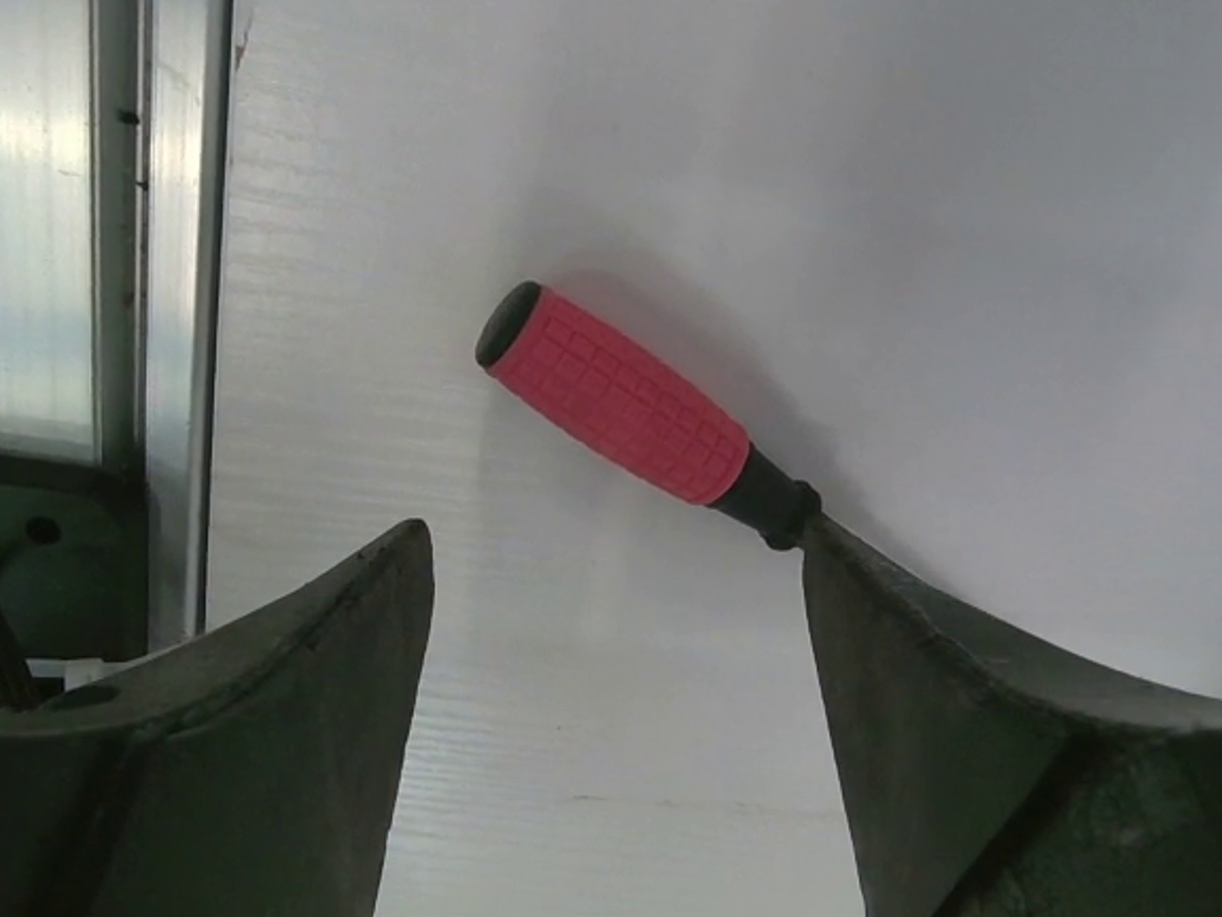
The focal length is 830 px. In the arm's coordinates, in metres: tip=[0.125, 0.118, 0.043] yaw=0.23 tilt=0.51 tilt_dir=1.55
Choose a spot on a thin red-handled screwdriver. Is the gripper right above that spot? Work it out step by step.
Thin red-handled screwdriver: pixel (601, 387)
Going straight down, the gripper lands at: (595, 469)
Gap right in the picture ≈ 0.000 m
Gap up in the picture ≈ 0.026 m
Picture right, in the arm's axes = (cos(yaw), sin(yaw)) = (cos(0.23), sin(0.23)) = (0.974, 0.228)
Picture up, in the arm's axes = (-sin(yaw), cos(yaw)) = (-0.228, 0.974)
Move = gap right × picture right + gap up × picture up = 0.000 × (0.974, 0.228) + 0.026 × (-0.228, 0.974) = (-0.006, 0.025) m
New position = tip + move = (0.125, 0.118) + (-0.006, 0.025) = (0.119, 0.143) m
Length of the move = √((-0.006)² + 0.025²) = 0.026 m
Lined up (within 0.02 m)? 0.026 ≥ 0.02, so no
